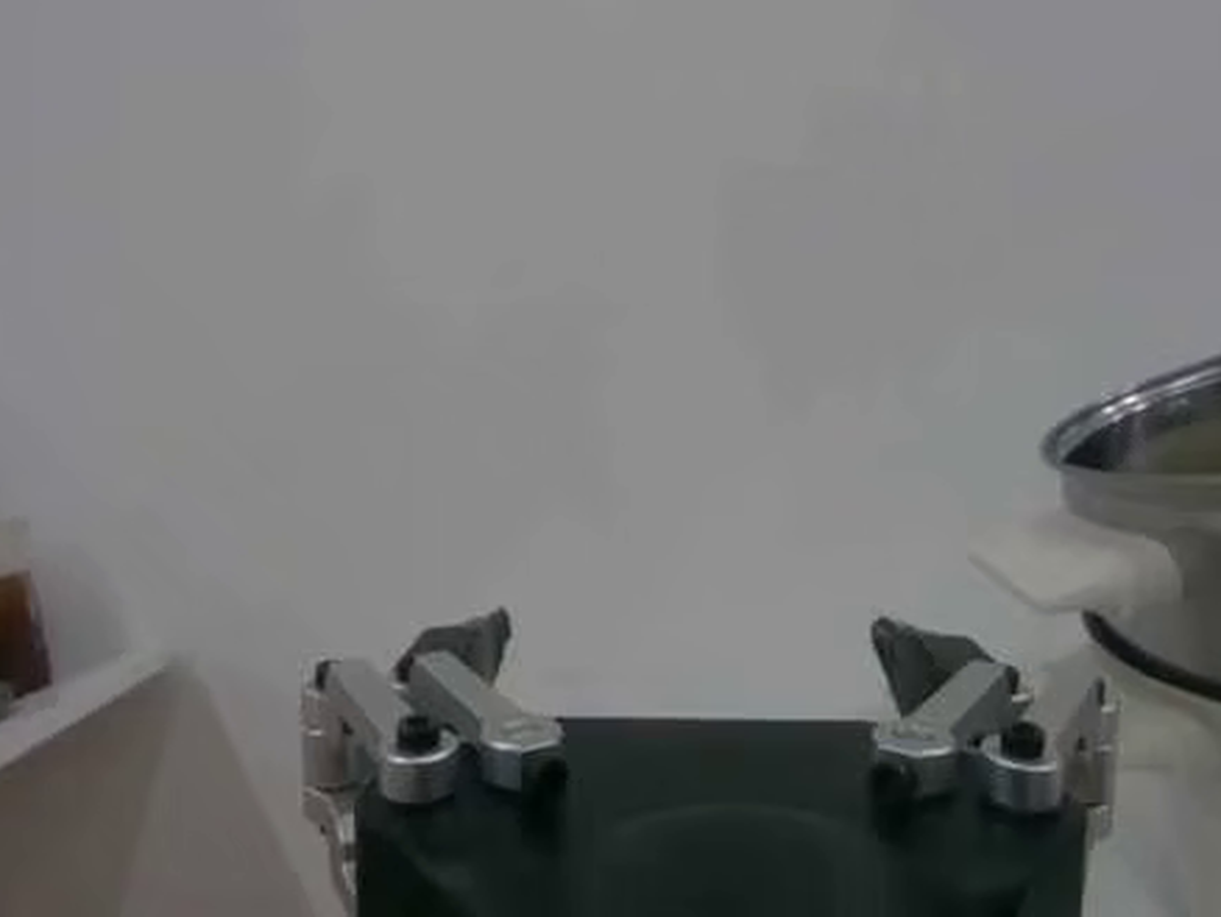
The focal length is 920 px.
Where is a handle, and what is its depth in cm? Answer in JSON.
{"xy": [1074, 567], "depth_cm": 31.5}
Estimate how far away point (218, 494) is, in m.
0.689
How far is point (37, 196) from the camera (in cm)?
67.1
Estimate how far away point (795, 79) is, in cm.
63.5
